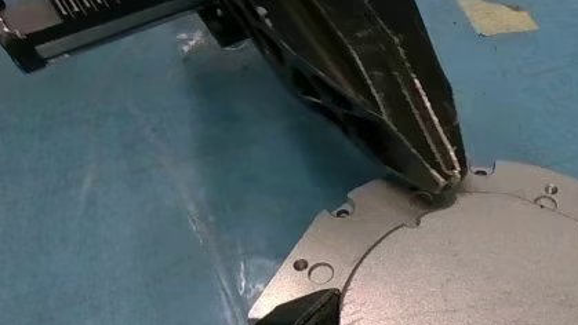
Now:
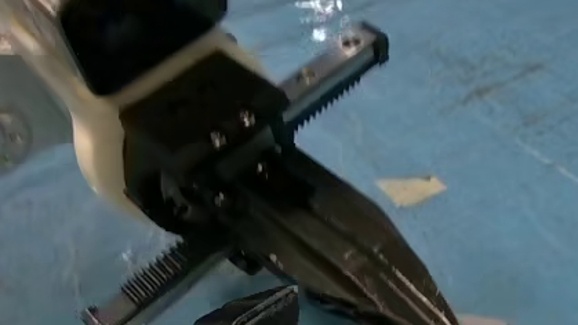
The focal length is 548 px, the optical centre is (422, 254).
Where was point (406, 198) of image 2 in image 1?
[488, 26]
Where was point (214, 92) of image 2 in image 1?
out of view
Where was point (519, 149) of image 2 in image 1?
out of view
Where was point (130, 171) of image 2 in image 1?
out of view
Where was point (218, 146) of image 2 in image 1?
out of view
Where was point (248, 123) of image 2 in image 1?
out of view
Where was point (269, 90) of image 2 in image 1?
out of view
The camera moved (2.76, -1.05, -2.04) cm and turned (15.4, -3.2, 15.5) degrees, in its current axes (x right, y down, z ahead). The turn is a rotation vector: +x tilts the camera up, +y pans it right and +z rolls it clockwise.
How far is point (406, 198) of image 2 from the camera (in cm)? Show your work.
Same point in image 1: (488, 26)
Lens distortion: small
Corrected for the turn = (488, 26) rotated by (-15.4, 3.2, -15.5) degrees = (473, 170)
Shift in x = 473 − 406 = 67 px
Pixels from centre = 473 − 422 = 51 px
Depth = (focal length × move right − pixels from centre × move ahead) ÷ shift = (548 × 2.76 − 51 × (-2.04)) ÷ 67 = (1512.48 − (-104.04)) ÷ 67 = 1616.52 ÷ 67 = 24.1 cm
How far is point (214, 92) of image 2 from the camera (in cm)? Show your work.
Same point in image 1: out of view, so can't triangulate
Depth ≈ 14.1 cm
